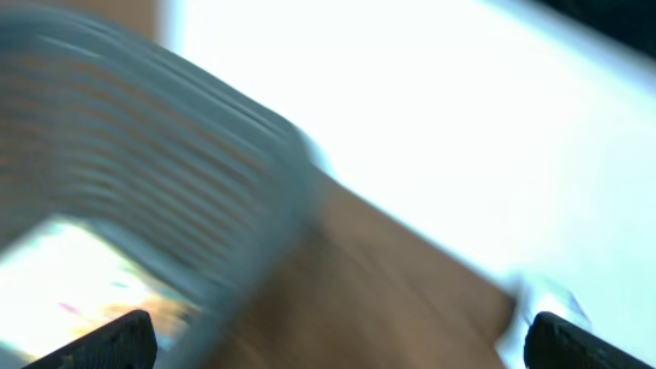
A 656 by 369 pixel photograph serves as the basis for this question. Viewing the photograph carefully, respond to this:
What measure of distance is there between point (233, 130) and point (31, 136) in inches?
8.59

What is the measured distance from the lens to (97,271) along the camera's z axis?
0.415 metres

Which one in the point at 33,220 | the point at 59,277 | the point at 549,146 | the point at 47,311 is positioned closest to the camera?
the point at 47,311

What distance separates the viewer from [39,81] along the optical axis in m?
0.356

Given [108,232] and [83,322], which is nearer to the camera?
[83,322]

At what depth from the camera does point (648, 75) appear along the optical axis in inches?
16.96

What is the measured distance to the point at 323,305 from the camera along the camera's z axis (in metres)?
0.522

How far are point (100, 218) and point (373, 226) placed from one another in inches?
15.52

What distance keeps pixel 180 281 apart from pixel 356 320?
23.2 cm

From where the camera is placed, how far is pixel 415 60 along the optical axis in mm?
541

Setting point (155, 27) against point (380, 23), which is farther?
point (155, 27)

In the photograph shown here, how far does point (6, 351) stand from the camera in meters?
0.351

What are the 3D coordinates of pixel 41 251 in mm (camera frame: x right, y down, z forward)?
(-301, 71, 412)

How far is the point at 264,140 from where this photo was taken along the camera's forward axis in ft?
1.027

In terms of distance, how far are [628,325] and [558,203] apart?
247 millimetres

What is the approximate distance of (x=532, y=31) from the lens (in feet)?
1.508

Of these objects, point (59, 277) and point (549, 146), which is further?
point (549, 146)

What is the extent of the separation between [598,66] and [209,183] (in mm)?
454

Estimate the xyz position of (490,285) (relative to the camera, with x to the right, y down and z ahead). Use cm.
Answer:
(27.1, 16.8, 63.6)

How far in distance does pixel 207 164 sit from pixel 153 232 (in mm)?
141

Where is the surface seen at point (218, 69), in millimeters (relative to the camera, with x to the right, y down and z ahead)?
(-197, -207, 712)

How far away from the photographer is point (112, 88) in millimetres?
351

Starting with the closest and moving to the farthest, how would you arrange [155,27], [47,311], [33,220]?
[47,311], [33,220], [155,27]
